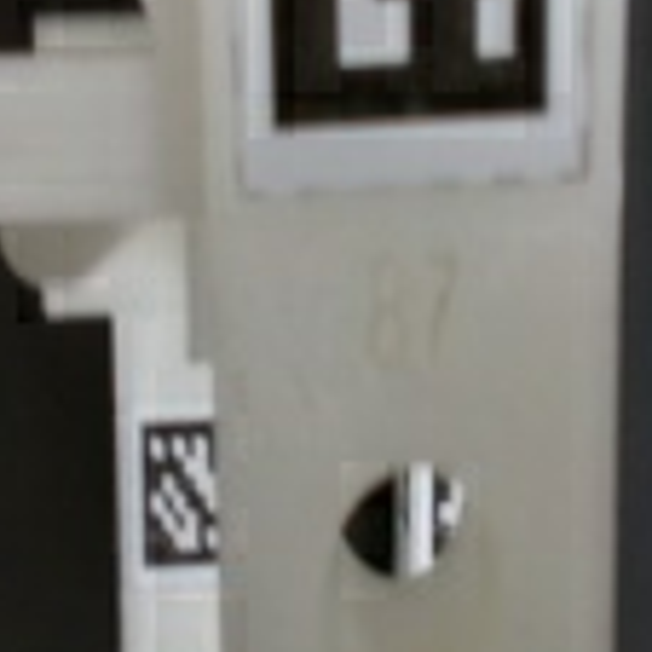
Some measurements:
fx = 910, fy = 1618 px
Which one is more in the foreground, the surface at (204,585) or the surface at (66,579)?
the surface at (204,585)
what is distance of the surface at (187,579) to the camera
0.211 m
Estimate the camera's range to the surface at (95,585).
0.244 m
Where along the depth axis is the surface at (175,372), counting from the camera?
0.208 m
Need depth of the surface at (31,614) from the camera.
0.244 m
